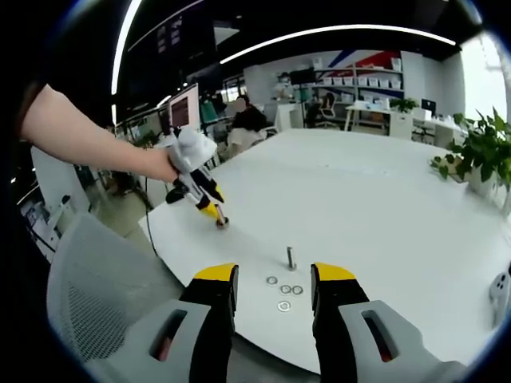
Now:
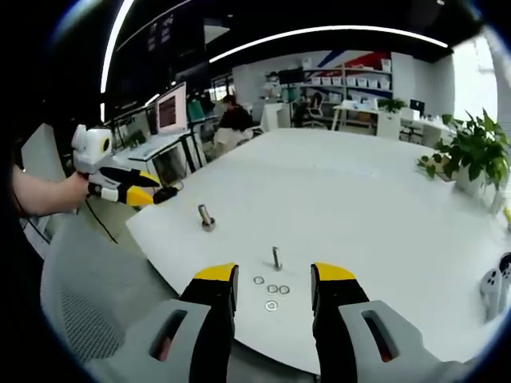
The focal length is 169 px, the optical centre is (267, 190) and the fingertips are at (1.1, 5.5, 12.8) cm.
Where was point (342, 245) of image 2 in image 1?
[353, 245]
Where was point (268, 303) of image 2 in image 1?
[281, 303]
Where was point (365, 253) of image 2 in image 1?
[375, 254]
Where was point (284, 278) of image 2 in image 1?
[298, 278]
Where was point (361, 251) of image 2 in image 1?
[371, 252]
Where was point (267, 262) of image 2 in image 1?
[281, 262]
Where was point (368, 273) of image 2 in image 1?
[376, 274]
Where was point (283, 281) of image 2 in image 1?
[297, 281]
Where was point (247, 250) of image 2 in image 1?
[261, 250]
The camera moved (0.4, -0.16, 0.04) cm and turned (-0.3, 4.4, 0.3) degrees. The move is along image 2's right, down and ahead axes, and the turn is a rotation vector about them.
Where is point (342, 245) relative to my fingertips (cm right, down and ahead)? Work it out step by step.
Match in image 1: (353, 245)
Lens distortion: too large to triangulate
Depth by eye ≈ 31.2 cm
Right of the camera ≈ 15.3 cm
Down from the camera ≈ 11.3 cm
From the fingertips = (right, down, depth) - fingertips = (15.3, 11.3, 31.2) - (1.1, 5.5, 12.8) = (14.2, 5.8, 18.4) cm
Is that point where the fingertips would close? no
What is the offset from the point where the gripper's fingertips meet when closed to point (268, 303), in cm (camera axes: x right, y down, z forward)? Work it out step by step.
Match in image 1: (281, 303)
Lens distortion: too large to triangulate
Depth by eye ≈ 23.4 cm
Right of the camera ≈ 0.2 cm
Down from the camera ≈ 18.7 cm
From the fingertips = (right, down, depth) - fingertips = (0.2, 18.7, 23.4) - (1.1, 5.5, 12.8) = (-0.9, 13.2, 10.6) cm
Is that point where the fingertips would close? no
